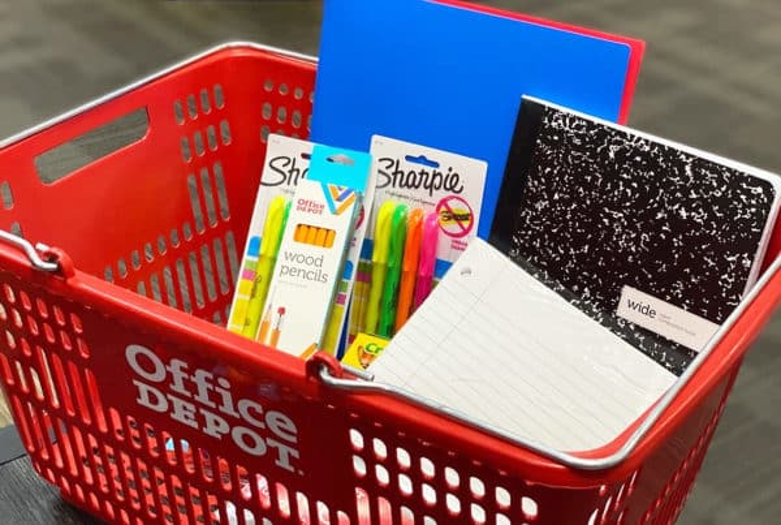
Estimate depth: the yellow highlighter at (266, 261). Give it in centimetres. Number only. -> 129.3
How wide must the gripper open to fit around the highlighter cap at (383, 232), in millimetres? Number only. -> 12
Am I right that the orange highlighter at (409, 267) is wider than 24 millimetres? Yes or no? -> no
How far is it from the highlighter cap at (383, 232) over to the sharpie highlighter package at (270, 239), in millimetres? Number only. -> 97
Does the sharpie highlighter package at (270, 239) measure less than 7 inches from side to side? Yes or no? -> yes
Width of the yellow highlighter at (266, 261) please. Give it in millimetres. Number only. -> 15
